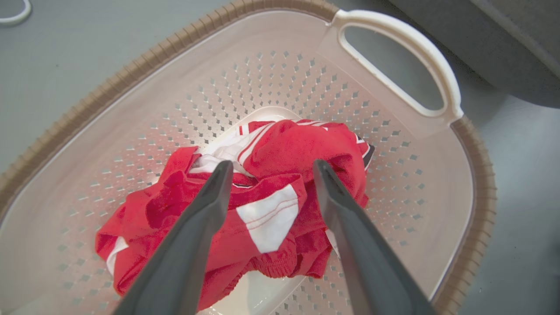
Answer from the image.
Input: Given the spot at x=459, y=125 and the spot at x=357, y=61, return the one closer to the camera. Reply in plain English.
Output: Of the two, the spot at x=459, y=125 and the spot at x=357, y=61, the one nearest the camera is the spot at x=459, y=125.
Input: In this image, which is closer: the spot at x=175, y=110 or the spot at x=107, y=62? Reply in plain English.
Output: Out of the spot at x=175, y=110 and the spot at x=107, y=62, closest to the camera is the spot at x=175, y=110.
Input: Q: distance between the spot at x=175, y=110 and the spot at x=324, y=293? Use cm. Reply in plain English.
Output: The Euclidean distance from the spot at x=175, y=110 to the spot at x=324, y=293 measures 21.3cm.
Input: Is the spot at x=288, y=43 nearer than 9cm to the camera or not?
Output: no
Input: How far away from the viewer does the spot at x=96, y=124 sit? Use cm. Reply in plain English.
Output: The distance from the camera to the spot at x=96, y=124 is 14.0cm.
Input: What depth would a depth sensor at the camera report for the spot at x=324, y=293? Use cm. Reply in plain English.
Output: The spot at x=324, y=293 lies at roughly 18.9cm from the camera.
